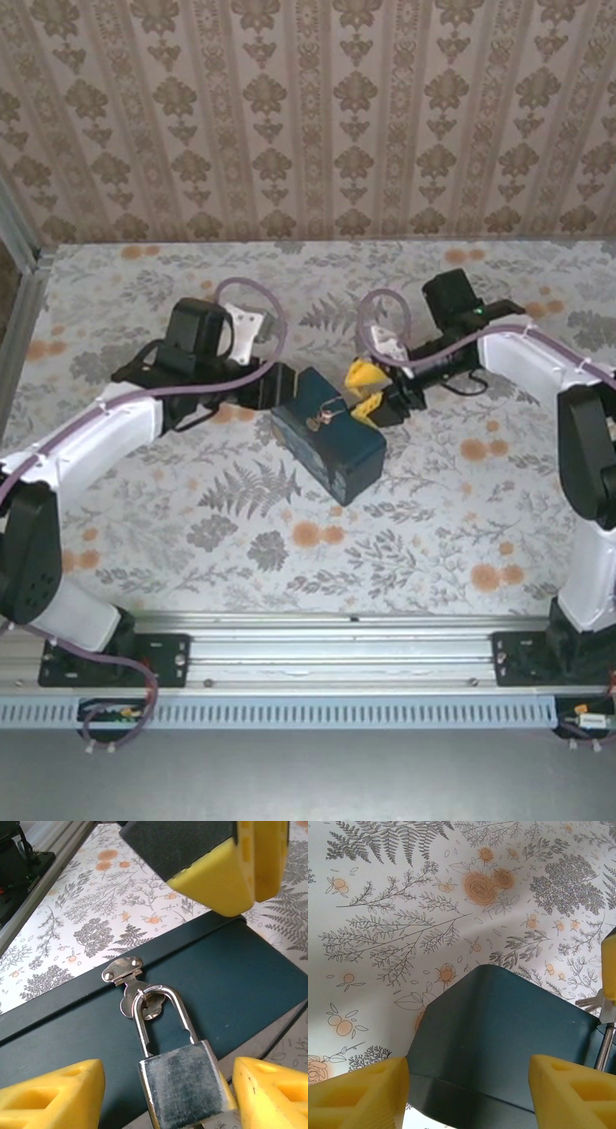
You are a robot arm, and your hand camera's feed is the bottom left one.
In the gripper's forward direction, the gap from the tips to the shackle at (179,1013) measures 2.3 centimetres.
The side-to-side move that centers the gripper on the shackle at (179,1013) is 0.5 centimetres right.
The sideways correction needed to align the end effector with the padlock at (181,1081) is 0.5 centimetres right.
